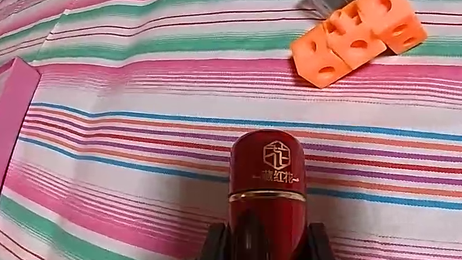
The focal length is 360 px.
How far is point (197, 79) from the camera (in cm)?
20.0
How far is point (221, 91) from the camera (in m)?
0.190
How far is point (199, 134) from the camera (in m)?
0.181
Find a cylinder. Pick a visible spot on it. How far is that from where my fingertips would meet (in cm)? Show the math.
Where the fingertips would meet: at (268, 236), depth ≈ 12.9 cm
Cylinder: at (268, 168), depth ≈ 11.3 cm
Forward = object depth - fingertip depth = 11.3 - 12.9 = -1.6 cm
Right of the fingertips ≈ 0.0 cm
Down from the fingertips ≈ -2.7 cm
Straight-line distance = sqrt(forward^2 + right^2 + down^2) = sqrt((-1.6)^2 + 0.0^2 + (-2.7)^2) = 3.1 cm
